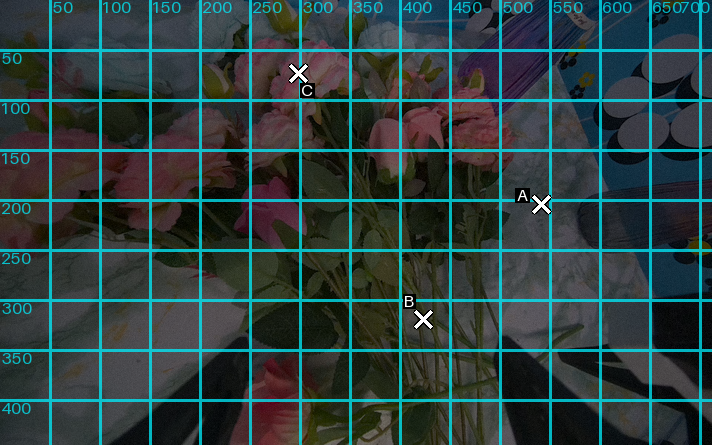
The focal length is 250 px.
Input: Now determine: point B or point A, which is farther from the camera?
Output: Point A
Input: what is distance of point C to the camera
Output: 200 mm
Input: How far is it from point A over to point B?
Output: 306 mm
